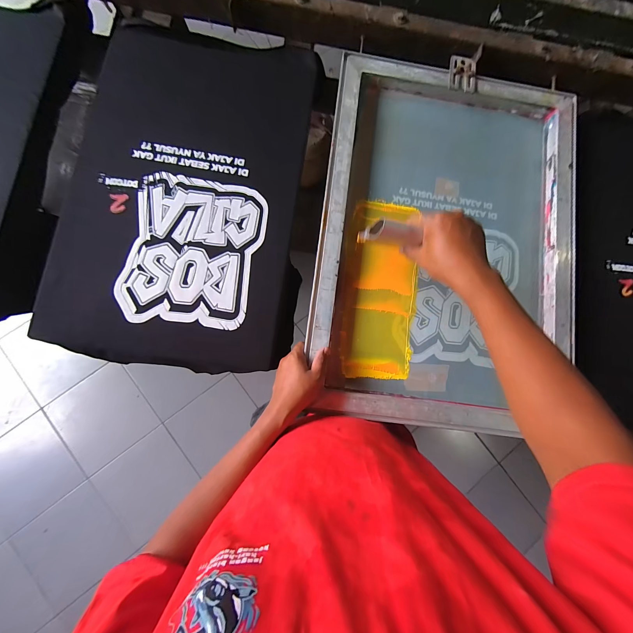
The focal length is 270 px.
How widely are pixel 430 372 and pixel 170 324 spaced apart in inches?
18.20

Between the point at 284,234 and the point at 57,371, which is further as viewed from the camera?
the point at 57,371

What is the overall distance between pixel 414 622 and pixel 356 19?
826 millimetres

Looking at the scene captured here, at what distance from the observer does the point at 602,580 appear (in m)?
0.185

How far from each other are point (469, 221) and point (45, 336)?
2.128 feet

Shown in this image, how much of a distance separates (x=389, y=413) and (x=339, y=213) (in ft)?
1.165

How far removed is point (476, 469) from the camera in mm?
1416

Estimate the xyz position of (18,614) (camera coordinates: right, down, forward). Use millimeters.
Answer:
(-1332, 1332, 1197)

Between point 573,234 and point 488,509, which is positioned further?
point 488,509

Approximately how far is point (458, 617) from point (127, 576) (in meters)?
0.310

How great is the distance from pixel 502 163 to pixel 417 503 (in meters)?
0.643

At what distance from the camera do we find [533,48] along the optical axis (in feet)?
1.708

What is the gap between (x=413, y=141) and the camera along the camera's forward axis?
513 millimetres

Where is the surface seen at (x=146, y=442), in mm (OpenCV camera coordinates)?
(-803, 597, 1263)

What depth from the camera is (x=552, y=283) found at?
495mm

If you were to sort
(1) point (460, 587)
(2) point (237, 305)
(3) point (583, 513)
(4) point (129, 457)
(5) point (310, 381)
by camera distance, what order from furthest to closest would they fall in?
(4) point (129, 457), (2) point (237, 305), (5) point (310, 381), (3) point (583, 513), (1) point (460, 587)

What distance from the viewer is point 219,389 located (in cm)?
132.7

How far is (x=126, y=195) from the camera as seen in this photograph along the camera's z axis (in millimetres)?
477

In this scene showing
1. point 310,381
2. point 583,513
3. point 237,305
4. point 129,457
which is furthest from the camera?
point 129,457

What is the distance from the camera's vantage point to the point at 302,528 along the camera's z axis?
0.235m

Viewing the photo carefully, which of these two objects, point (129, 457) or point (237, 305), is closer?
point (237, 305)

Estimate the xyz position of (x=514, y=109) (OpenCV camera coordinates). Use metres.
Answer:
(0.404, -0.422, 0.546)

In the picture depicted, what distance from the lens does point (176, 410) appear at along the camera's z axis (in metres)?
1.280
